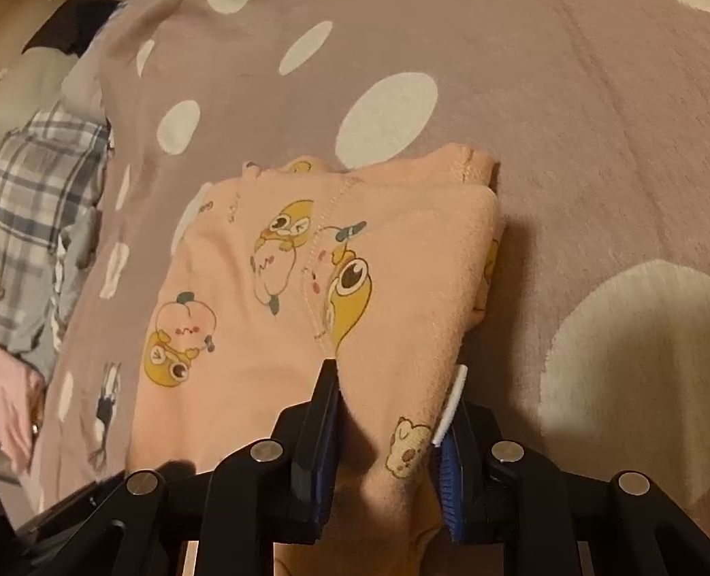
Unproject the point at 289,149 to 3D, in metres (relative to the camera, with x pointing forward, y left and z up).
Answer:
(0.267, 0.045, 0.091)

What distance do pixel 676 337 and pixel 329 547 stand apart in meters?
0.102

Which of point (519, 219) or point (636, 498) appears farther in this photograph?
point (519, 219)

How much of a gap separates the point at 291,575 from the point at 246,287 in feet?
0.406

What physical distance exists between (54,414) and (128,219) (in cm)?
30.1

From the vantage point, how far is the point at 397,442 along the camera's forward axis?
9.1cm

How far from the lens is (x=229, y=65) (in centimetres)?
40.9

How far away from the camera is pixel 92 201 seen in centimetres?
73.6

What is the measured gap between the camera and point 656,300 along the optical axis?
0.092 meters

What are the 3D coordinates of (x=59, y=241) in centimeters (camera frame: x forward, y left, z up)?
(65.3, 56.5, 7.9)

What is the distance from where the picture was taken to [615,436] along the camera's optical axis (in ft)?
0.287

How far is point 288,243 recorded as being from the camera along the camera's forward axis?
0.513 ft

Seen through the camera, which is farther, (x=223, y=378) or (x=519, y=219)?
(x=223, y=378)

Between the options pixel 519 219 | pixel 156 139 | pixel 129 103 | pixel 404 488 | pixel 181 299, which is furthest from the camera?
pixel 129 103

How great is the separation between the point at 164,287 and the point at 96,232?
53.7 centimetres

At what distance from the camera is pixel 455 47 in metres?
0.201

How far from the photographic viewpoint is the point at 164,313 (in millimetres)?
204

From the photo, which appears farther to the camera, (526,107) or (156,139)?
(156,139)

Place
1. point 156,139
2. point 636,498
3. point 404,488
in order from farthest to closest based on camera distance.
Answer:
point 156,139 > point 404,488 > point 636,498

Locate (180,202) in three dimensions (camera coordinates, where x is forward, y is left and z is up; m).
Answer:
(0.374, 0.168, 0.080)

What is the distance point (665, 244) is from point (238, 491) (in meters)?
0.123

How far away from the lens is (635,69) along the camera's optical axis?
0.395ft
